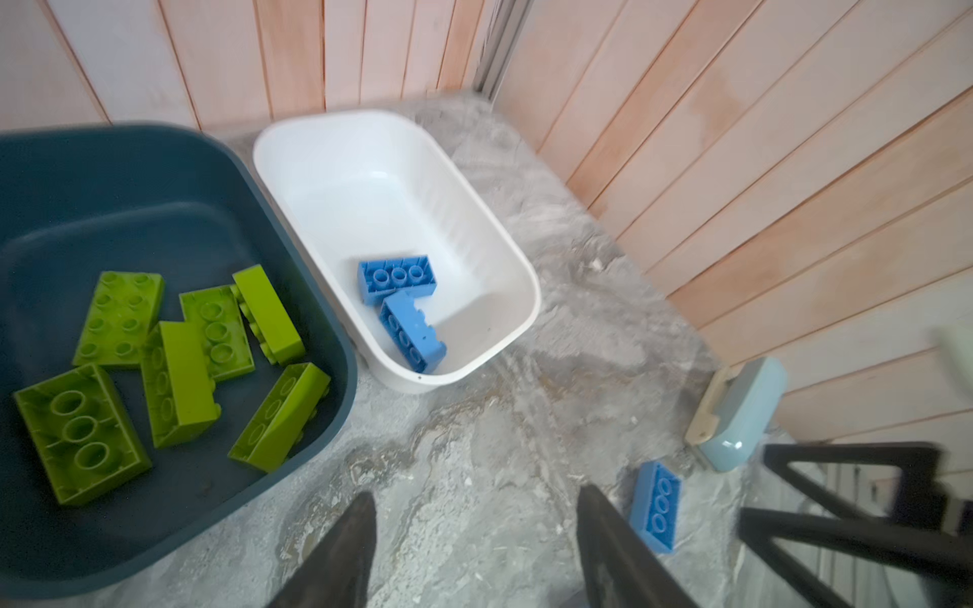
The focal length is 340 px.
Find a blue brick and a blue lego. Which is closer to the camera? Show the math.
Blue brick: at (657, 486), depth ≈ 30.9 cm
Blue lego: at (403, 321), depth ≈ 27.0 cm
Depths: 27.0 < 30.9
Closer to the camera: blue lego
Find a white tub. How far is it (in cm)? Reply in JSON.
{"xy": [373, 195], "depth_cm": 35.5}
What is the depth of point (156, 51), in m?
0.278
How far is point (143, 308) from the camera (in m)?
0.227
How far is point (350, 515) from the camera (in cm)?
8.2
